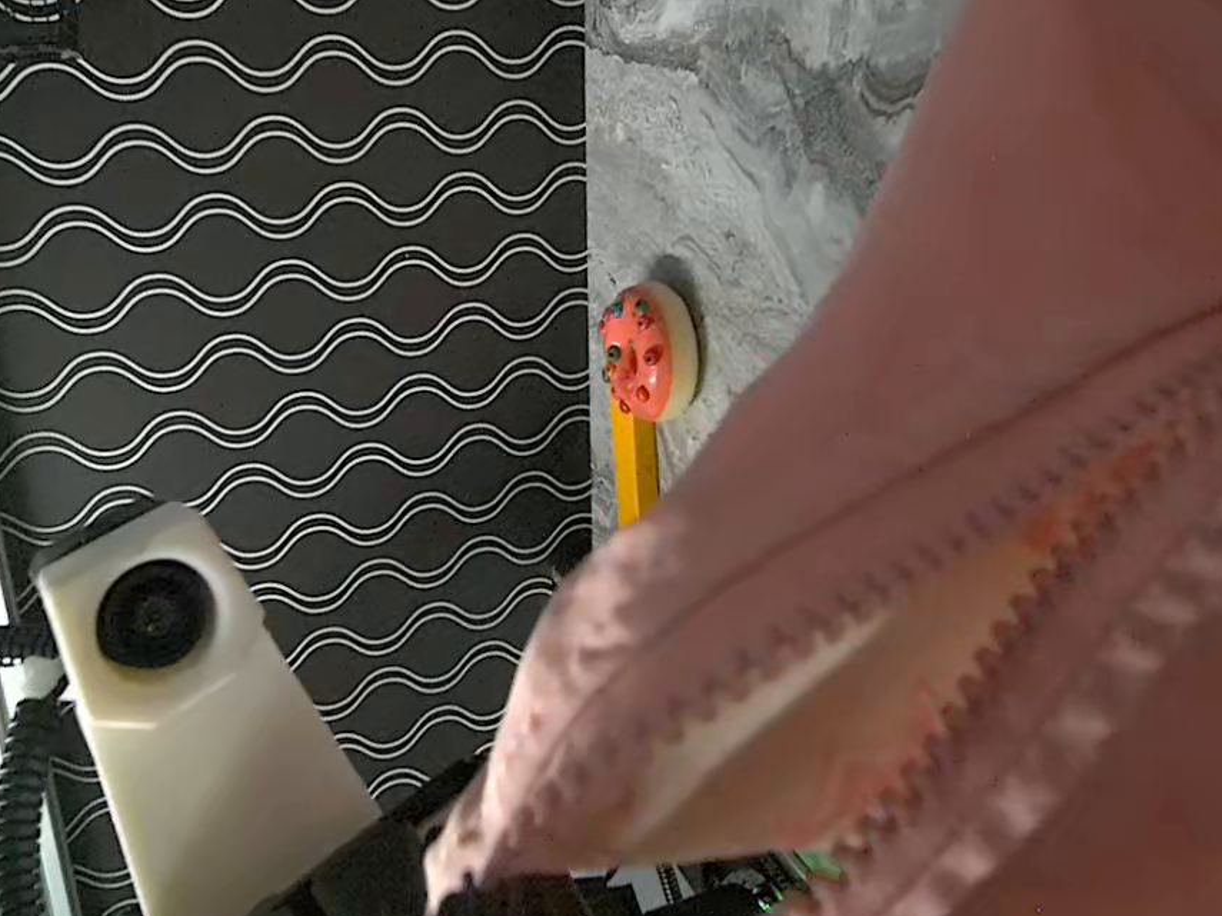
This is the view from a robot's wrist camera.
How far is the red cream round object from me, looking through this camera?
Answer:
48.4 cm
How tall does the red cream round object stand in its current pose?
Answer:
3.0 cm
